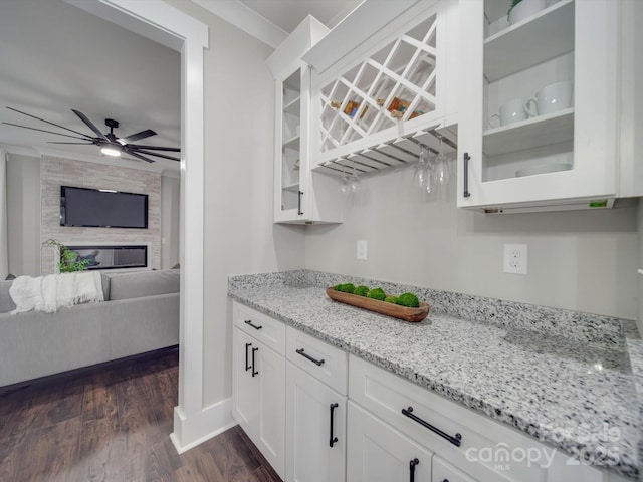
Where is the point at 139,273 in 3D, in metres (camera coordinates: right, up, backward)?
(-1.68, -0.30, -2.40)

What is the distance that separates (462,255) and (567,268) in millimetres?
352

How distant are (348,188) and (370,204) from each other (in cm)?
21

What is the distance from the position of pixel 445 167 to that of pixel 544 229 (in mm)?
429

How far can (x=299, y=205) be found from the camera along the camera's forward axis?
161cm

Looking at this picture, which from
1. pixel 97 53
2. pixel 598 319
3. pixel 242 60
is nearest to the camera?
pixel 598 319

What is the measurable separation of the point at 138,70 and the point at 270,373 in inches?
108

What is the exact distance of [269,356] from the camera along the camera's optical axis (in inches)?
49.4

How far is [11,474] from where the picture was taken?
130 cm

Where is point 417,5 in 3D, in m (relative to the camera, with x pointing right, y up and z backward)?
(0.38, 0.94, -1.04)

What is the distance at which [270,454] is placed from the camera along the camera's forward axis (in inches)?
48.8

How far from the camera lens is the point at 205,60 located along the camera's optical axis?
154 centimetres

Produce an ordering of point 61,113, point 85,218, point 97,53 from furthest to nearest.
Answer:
point 85,218 → point 61,113 → point 97,53

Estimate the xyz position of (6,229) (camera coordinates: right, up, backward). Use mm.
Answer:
(-4842, 178, -3996)

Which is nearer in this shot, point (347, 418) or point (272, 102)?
point (347, 418)

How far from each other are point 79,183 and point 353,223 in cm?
529

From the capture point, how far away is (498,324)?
105 centimetres

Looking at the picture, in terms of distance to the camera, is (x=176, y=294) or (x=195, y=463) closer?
(x=195, y=463)

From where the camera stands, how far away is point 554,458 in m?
0.49

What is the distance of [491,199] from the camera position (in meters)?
0.86

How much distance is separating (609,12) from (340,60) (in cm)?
100

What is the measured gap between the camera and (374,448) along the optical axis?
2.64 ft

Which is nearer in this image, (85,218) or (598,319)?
(598,319)
